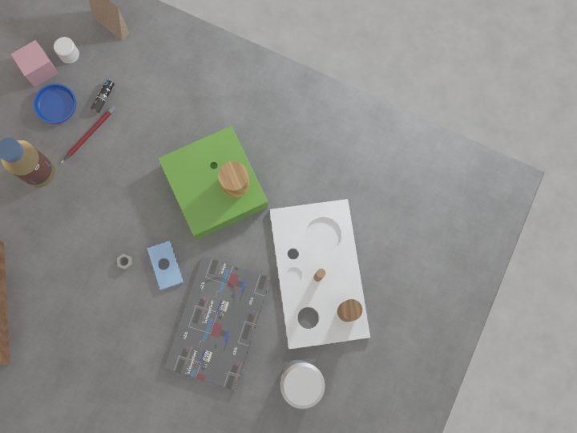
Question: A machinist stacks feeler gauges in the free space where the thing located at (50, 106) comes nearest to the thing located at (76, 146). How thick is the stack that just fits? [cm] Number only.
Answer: 3.3

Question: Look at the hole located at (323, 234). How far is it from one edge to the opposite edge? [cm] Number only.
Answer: 5.2

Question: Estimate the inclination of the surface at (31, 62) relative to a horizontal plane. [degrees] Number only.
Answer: 0

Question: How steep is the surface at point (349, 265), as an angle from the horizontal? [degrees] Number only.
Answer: 0

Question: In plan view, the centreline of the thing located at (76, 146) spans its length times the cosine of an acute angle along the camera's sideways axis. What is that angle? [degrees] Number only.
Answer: 50

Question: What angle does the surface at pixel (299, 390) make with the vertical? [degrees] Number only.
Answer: 90

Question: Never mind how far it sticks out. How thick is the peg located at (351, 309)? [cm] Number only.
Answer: 2.9

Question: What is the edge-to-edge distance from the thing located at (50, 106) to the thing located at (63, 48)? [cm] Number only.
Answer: 3.8

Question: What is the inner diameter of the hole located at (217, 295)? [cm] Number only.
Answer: 5.1

